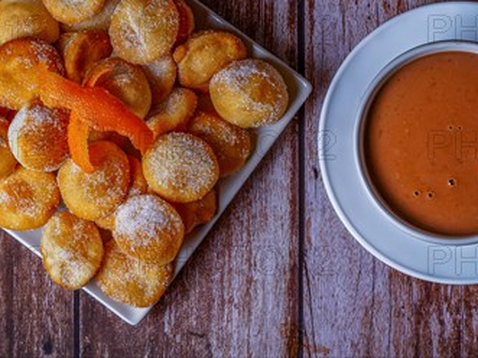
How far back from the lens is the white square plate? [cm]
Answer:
78
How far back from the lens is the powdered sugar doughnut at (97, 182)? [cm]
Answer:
75
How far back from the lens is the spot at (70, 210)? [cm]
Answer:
76
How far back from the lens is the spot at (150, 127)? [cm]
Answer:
75
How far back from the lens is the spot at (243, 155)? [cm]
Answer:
76
